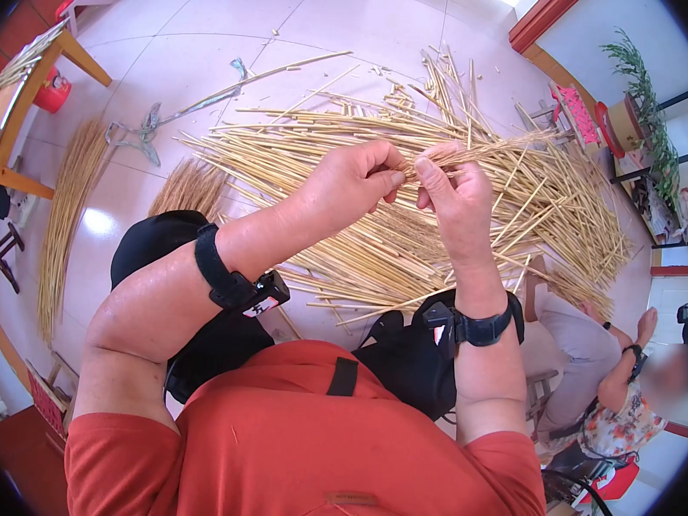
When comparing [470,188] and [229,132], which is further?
[229,132]

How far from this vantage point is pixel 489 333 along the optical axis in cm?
25.1

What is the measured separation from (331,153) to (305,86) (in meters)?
0.634

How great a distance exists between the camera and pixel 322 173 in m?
0.206

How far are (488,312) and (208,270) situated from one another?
268mm

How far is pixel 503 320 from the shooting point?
248 mm

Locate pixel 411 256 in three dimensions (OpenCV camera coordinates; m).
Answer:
(0.176, -0.004, 0.679)

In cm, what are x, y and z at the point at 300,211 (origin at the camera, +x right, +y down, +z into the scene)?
(-3.4, -3.6, 20.3)

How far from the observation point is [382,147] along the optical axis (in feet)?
0.714

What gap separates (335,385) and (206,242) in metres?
0.224

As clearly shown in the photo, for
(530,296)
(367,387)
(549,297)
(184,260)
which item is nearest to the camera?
(184,260)

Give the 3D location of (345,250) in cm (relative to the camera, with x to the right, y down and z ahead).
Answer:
(0.5, -1.8, 66.0)

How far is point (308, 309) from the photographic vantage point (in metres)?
0.665

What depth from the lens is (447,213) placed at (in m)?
0.213

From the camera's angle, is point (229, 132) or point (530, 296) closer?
point (229, 132)

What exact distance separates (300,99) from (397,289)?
0.608 metres

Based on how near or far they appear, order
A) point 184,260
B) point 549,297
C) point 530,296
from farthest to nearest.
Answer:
1. point 530,296
2. point 549,297
3. point 184,260

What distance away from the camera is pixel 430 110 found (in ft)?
2.367

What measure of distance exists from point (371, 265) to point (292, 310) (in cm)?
23.3

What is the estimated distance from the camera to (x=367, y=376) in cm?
35.6

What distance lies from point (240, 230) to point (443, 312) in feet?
0.734

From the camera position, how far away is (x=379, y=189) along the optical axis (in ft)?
0.717
